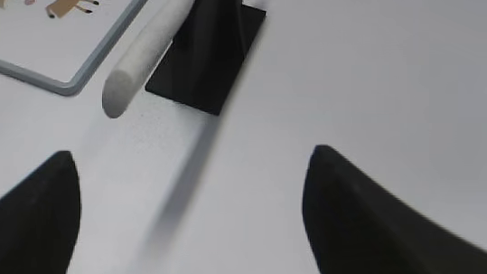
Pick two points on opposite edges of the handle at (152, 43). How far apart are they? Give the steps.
Actual span ~ 2.0 cm
Edge pixels: (139, 33), (163, 51)
Span in pixels = sqrt((163 - 139)**2 + (51 - 33)**2) = 30 px
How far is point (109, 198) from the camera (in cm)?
36.5
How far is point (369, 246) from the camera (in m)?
0.084
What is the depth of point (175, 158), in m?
0.391
